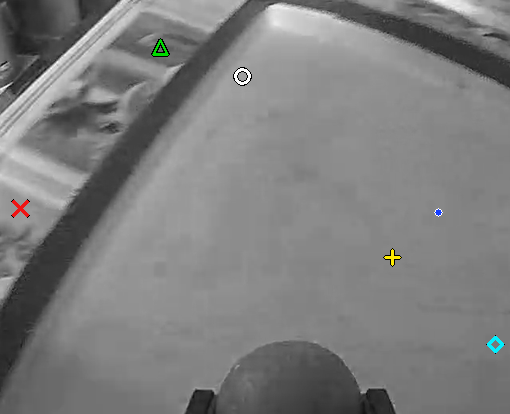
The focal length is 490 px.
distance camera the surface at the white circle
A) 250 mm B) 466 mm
A) 250 mm
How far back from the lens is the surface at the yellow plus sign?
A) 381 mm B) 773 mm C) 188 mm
C) 188 mm
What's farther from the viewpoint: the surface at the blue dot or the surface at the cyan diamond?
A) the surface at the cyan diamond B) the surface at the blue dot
B) the surface at the blue dot
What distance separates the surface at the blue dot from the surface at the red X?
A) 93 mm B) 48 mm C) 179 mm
C) 179 mm
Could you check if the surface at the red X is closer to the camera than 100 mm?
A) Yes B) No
B) No
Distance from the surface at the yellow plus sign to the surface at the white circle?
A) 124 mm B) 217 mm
A) 124 mm
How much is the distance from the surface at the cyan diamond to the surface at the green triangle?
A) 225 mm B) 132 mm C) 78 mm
A) 225 mm
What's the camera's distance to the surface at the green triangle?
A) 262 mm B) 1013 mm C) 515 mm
A) 262 mm
